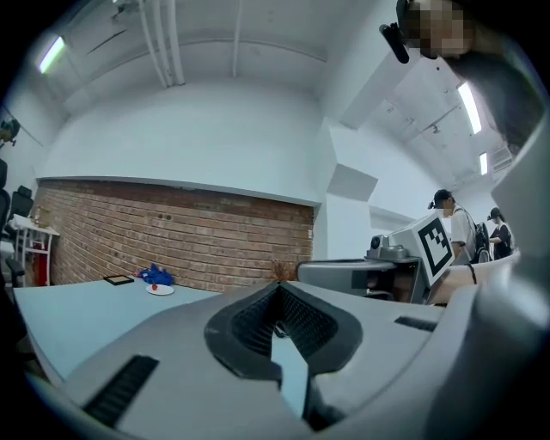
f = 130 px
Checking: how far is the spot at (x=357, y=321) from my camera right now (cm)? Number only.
4.6

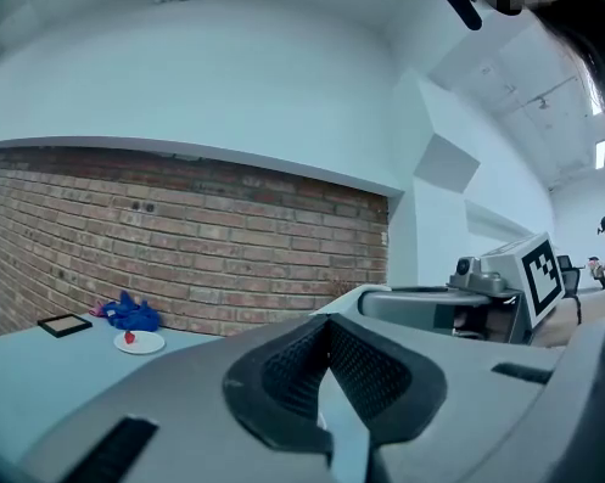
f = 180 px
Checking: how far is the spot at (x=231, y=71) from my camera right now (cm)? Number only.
61.6

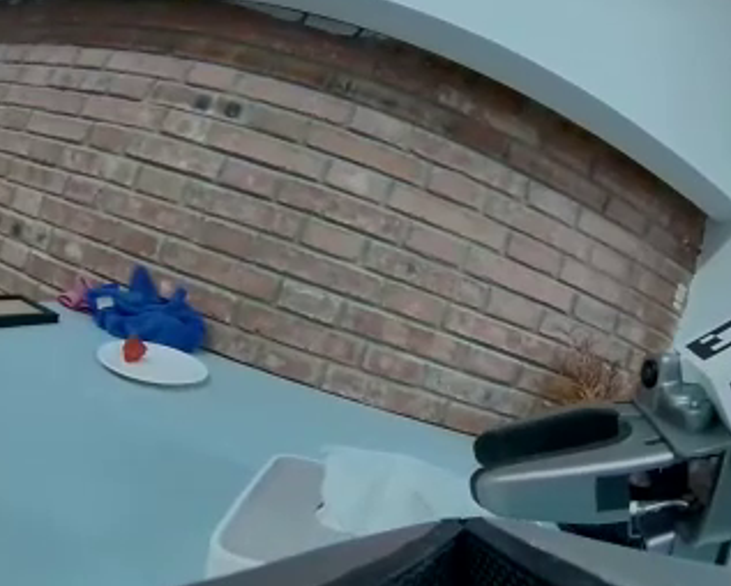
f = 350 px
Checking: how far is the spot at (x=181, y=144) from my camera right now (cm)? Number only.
67.0

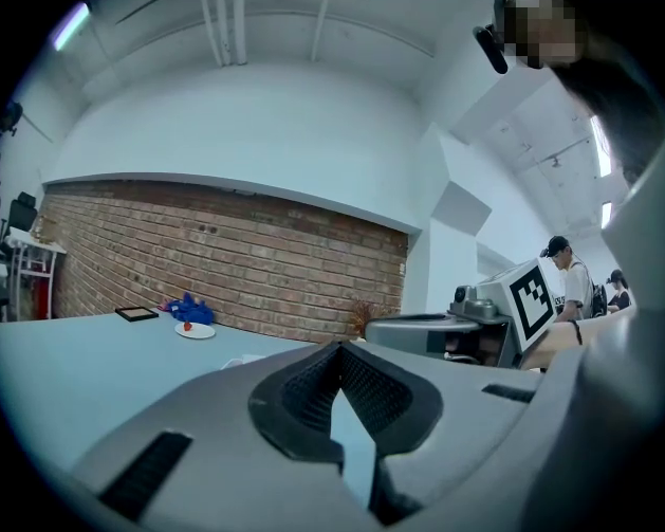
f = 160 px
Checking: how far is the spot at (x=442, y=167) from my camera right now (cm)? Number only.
65.4

